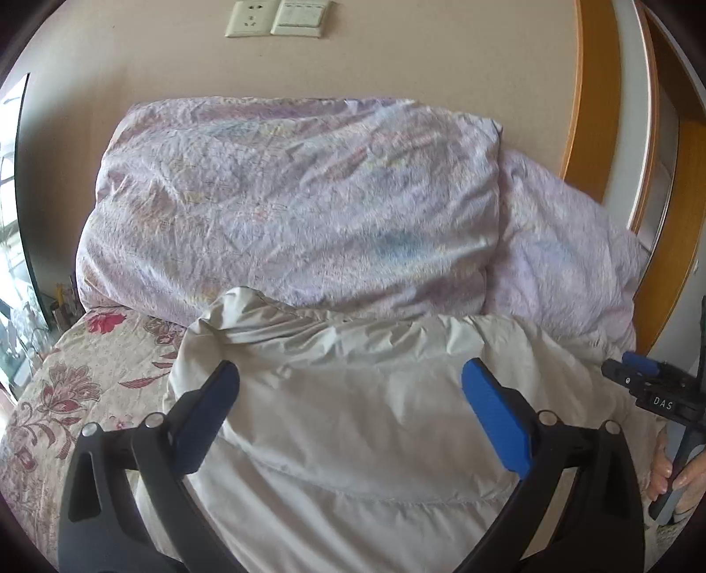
depth from camera for the surface at column 312, row 148
(in m) -> Maybe 0.277 meters.
depth from camera for the surface at column 481, row 274
(in m) -> Maybe 0.339 meters.
depth from camera for the surface at column 353, row 423
(in m) -> Maybe 0.141 meters.
depth from camera for the surface at column 473, row 143
(in m) -> Maybe 0.313 meters.
depth from camera for the surface at column 386, row 218
(in m) -> Maybe 0.293 meters.
